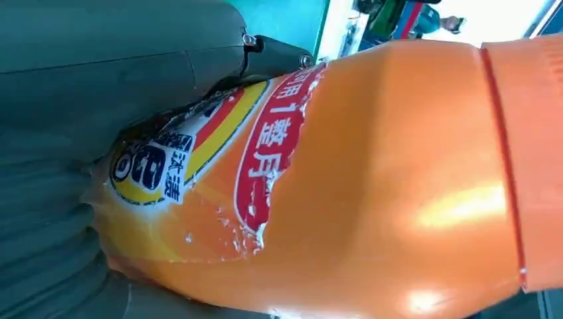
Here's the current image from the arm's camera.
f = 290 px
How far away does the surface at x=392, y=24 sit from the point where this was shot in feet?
5.8

